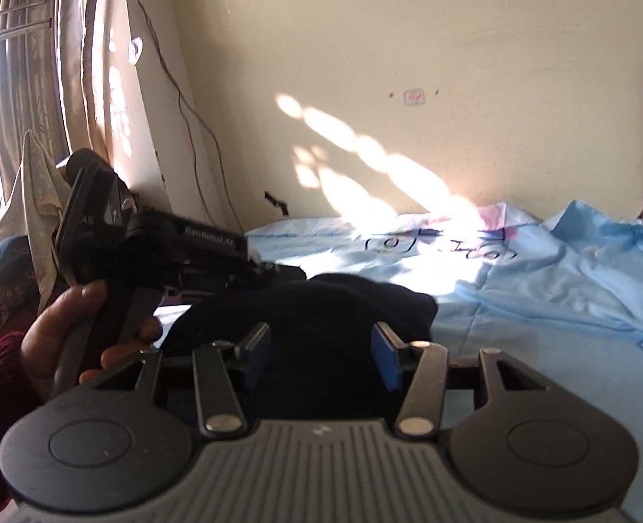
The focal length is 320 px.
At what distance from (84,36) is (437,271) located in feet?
4.091

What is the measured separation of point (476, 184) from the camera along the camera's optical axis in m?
0.462

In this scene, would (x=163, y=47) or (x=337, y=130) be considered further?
(x=163, y=47)

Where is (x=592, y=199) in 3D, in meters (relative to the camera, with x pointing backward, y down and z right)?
(-0.347, -0.086, 0.389)

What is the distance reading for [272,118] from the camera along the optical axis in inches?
25.55

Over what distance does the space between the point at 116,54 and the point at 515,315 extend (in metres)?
1.075

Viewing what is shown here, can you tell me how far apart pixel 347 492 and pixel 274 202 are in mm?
745

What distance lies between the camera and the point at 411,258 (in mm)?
409

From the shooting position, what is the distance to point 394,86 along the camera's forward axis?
1.539 feet

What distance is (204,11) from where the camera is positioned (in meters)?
0.613

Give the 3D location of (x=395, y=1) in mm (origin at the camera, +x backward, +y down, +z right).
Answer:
(-388, -406, 117)

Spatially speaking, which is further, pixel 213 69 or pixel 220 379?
pixel 213 69

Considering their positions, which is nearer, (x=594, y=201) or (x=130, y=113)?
(x=594, y=201)

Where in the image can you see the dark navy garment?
[327, 304]

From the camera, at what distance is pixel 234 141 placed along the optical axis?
0.750 m

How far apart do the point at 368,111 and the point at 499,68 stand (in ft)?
0.774

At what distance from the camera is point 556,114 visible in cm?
33.5

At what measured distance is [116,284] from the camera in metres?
0.192
